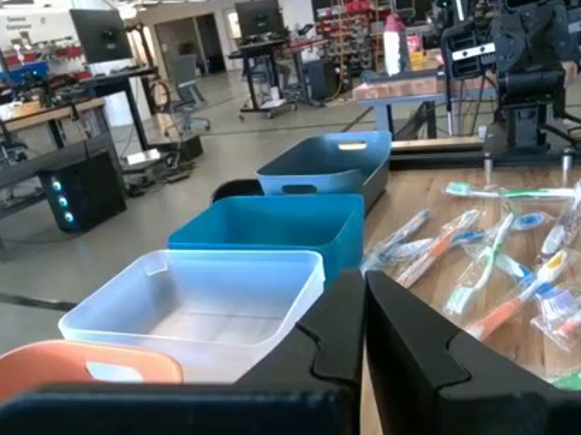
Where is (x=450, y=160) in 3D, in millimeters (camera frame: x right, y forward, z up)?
(264, 741, 95)

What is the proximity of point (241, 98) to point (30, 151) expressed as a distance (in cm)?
257.7

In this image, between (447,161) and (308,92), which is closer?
(447,161)

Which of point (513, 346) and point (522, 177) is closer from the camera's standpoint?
point (513, 346)

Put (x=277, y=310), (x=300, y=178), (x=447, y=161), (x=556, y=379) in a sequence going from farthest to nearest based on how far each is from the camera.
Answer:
(x=447, y=161), (x=300, y=178), (x=277, y=310), (x=556, y=379)

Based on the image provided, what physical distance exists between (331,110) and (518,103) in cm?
462.4

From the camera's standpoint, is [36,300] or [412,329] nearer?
[412,329]

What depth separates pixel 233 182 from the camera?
0.700 metres

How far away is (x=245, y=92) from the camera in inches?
225.19

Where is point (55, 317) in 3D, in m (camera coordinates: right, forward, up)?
(-1.176, 2.367, -0.501)

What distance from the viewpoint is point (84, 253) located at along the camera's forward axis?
3.076 meters

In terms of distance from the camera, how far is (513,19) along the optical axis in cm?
50.0

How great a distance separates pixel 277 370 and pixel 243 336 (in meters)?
0.366

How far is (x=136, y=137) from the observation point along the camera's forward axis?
4.852m

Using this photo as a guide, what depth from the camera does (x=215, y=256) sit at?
1.426 feet

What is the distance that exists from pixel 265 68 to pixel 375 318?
18.187 feet

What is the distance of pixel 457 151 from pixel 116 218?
3.297m

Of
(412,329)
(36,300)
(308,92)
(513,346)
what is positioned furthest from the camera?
(308,92)

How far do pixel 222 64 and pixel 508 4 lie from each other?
524.4 cm

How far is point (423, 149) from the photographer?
81.4cm

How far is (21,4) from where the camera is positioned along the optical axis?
15.103ft

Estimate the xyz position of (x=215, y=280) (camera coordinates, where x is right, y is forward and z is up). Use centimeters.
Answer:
(-7.1, 44.5, -6.0)

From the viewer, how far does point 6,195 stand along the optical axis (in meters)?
3.868
